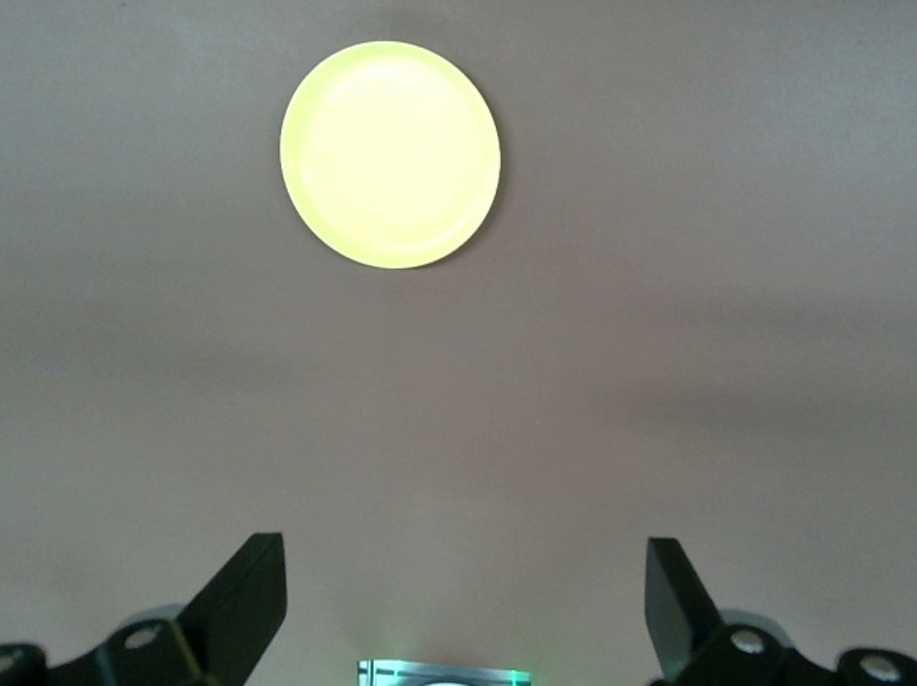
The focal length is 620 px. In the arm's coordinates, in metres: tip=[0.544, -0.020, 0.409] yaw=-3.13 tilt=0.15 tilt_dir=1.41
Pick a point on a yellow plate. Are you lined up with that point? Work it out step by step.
Yellow plate: pixel (390, 156)
Spot straight below the gripper: (506, 279)
Gap right in the image ≈ -0.099 m
Gap up in the image ≈ 0.109 m
Image right, in the arm's axes = (cos(yaw), sin(yaw)) = (cos(-3.13), sin(-3.13)) = (-1.000, -0.012)
Image up, in the arm's axes = (-sin(yaw), cos(yaw)) = (0.012, -1.000)
Move = gap right × image right + gap up × image up = -0.099 × (-1.000, -0.012) + 0.109 × (0.012, -1.000) = (0.100, -0.108) m
Target = tip + move = (0.544, -0.020) + (0.100, -0.108) = (0.644, -0.128) m
Length of the move = √(0.100² + (-0.108)²) = 0.147 m
Lined up (within 0.02 m)? 0.147 ≥ 0.02, so no
